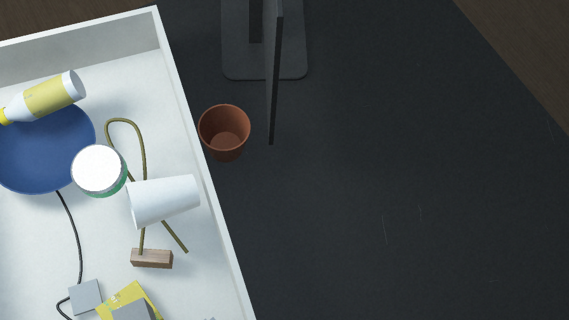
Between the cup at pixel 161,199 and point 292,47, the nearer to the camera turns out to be the cup at pixel 161,199.
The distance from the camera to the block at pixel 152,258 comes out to 998 mm.
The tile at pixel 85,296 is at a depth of 991 mm.
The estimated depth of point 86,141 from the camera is 1092 mm.
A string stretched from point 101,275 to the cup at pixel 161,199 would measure 187 mm.
